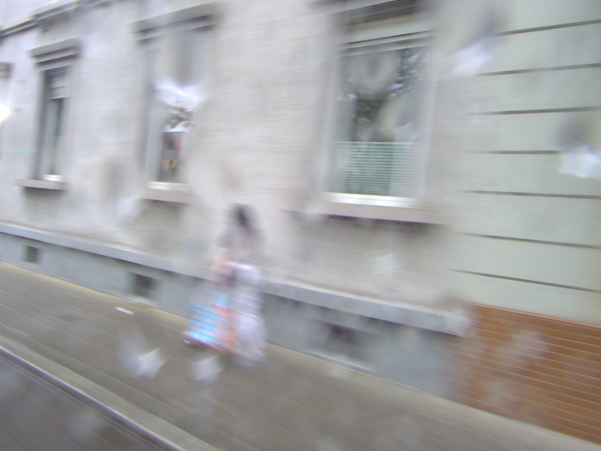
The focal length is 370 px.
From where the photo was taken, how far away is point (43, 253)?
651 centimetres

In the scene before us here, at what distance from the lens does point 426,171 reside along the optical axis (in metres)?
3.67

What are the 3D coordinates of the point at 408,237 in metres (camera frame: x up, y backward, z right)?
(-0.12, -3.70, 1.05)

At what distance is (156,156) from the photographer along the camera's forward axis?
19.0ft

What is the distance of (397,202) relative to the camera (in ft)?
13.1

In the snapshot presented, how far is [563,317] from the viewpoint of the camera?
3117mm

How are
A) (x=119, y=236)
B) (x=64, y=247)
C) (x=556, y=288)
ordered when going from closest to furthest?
(x=556, y=288) < (x=119, y=236) < (x=64, y=247)

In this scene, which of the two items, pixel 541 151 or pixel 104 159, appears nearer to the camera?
pixel 541 151

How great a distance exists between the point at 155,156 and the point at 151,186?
47 centimetres

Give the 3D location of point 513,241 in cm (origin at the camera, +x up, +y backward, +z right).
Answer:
(-14, -333, 185)

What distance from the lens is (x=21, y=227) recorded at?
6.96 meters

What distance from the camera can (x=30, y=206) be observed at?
6.94 meters

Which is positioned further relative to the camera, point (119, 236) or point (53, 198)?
point (53, 198)

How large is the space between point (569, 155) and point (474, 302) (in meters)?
1.40

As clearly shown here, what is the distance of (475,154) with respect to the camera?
352cm

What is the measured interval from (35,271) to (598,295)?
8.06m

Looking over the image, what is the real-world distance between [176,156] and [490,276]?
6.67 metres

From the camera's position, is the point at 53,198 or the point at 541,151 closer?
the point at 541,151

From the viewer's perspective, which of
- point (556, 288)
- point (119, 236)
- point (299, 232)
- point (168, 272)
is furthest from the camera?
point (119, 236)

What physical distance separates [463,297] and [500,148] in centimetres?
132

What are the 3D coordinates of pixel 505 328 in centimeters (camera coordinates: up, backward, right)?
(-83, -319, 172)

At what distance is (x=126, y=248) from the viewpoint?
549 cm

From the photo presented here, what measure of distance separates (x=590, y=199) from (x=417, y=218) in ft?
4.30
